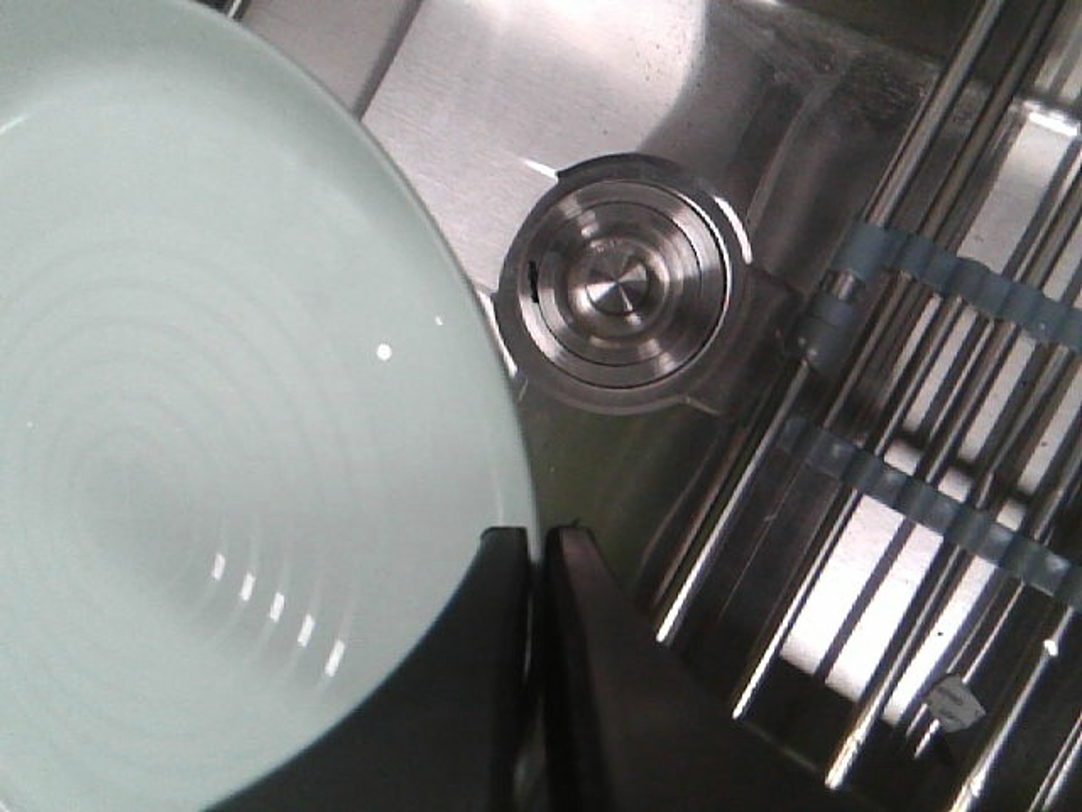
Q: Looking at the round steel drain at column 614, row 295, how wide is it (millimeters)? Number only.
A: 114
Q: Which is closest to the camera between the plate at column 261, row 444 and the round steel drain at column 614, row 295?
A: plate
